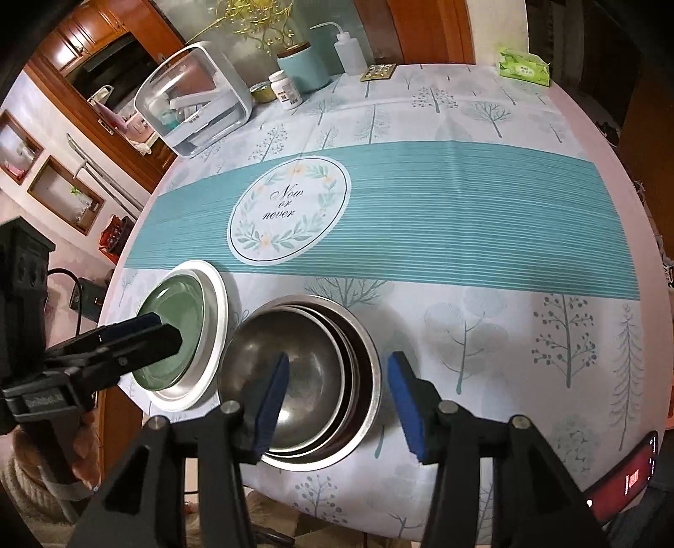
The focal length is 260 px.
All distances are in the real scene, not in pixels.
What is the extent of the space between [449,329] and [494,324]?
1.80 inches

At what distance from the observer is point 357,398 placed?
0.168 meters

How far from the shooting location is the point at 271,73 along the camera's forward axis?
58.1 cm

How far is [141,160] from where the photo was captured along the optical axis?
100.8 centimetres

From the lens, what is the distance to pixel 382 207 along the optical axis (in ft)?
0.978

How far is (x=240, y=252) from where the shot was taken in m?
0.349

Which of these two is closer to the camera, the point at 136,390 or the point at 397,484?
the point at 397,484

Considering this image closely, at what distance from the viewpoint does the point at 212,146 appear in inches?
22.29

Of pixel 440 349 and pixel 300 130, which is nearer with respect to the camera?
pixel 440 349

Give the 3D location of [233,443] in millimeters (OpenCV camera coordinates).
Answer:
(-32, 47, 64)

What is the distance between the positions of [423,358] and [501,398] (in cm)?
8.4

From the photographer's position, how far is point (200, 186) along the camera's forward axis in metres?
0.483

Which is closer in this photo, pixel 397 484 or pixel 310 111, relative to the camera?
pixel 397 484

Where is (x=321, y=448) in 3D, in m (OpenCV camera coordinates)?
(-0.012, 0.112, 0.158)

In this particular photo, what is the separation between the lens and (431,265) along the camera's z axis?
251 millimetres

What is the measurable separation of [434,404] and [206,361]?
27.8cm

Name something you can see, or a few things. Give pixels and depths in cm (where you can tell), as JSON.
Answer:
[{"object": "green plate", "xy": [187, 306], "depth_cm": 32.6}, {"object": "red phone", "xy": [631, 476]}, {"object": "steel bowls", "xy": [303, 400], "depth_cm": 17.2}]

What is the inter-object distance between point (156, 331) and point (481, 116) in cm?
50.5
